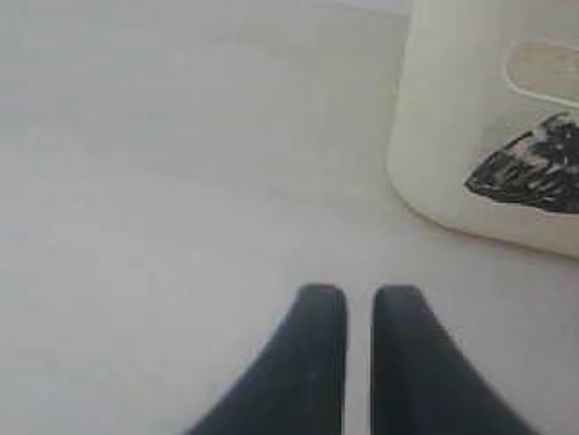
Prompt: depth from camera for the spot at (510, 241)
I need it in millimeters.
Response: 464

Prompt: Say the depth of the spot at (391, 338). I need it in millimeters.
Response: 99

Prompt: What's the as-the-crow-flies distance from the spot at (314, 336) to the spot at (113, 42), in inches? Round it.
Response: 20

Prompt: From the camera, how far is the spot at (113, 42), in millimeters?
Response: 584

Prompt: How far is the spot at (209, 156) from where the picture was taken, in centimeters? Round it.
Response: 49

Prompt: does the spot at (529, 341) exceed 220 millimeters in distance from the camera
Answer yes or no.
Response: Yes.

